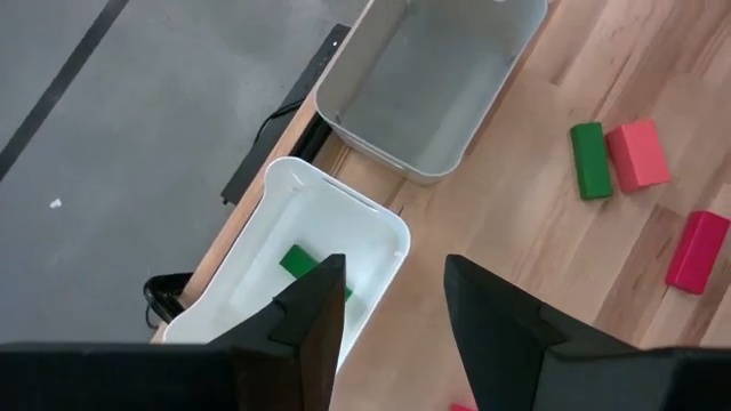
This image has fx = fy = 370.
Question: Seen from the wrist camera, is moving the green block at pixel column 587, row 135 toward the red block at pixel column 706, row 226 a move to the right or to the left?
Answer: right

Question: Which direction on screen, down or up, brings the green block at pixel column 587, row 135 to the red block at pixel column 706, row 226?
Answer: down

